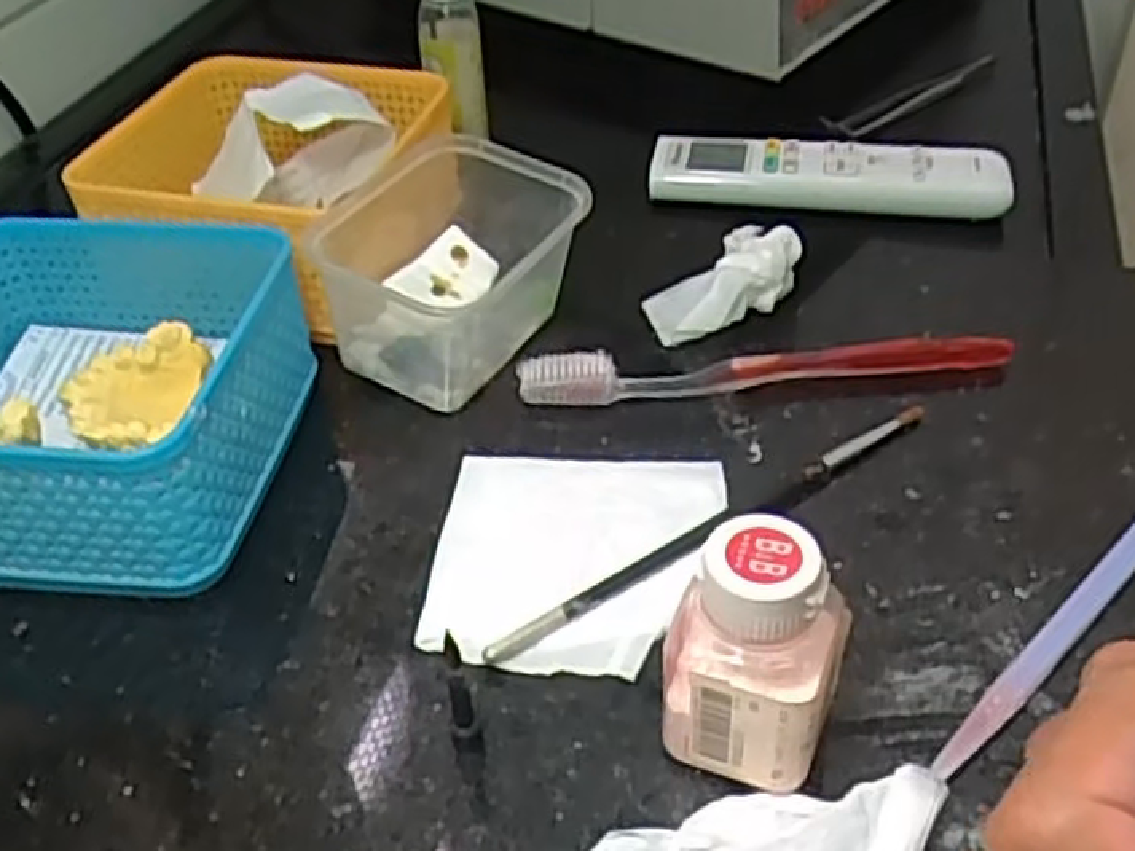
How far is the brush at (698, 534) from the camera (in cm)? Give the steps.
Edge pixels: (485, 664), (923, 415)
True size across the line of sight: about 16.8 cm
Size in the image = sqrt((923 - 485)^2 + (664 - 415)^2) = 504 px
Focal length: about 1150 px
Depth = focal length * true size / size in the image = 1150 * 16.8 / 504 = 38.3 cm
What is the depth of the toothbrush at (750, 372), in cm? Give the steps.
Edge pixels: (519, 382), (1010, 360)
True size across the line of sight: about 19.1 cm
Size in the image = sqrt((1010 - 519)^2 + (382 - 360)^2) = 491 px
Depth = focal length * true size / size in the image = 1150 * 19.1 / 491 = 44.7 cm
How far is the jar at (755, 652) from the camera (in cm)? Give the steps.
Edge pixels: (794, 521), (716, 775)
True size across the line of sight: about 7.0 cm
Size in the image = sqrt((794 - 716)^2 + (775 - 521)^2) = 266 px
Depth = focal length * true size / size in the image = 1150 * 7.0 / 266 = 30.3 cm
